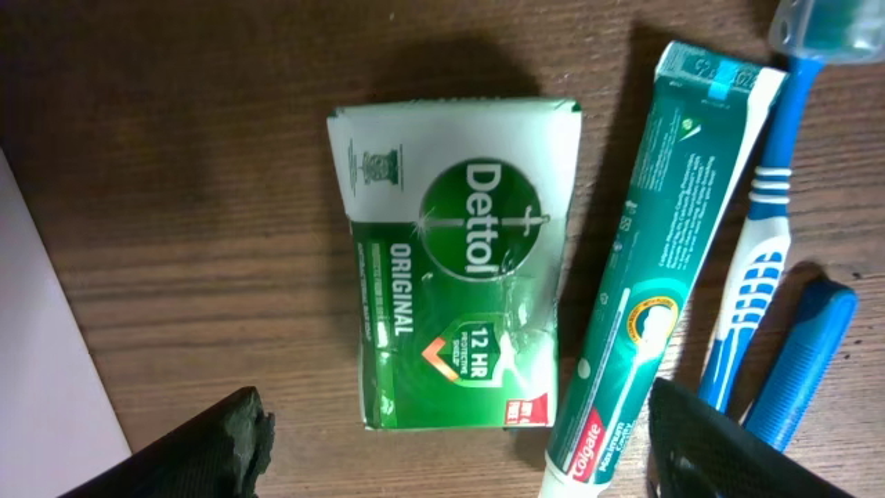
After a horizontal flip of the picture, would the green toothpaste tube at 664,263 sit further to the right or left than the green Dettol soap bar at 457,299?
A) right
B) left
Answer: B) left
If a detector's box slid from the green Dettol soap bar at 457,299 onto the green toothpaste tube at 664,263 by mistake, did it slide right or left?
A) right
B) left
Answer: A) right
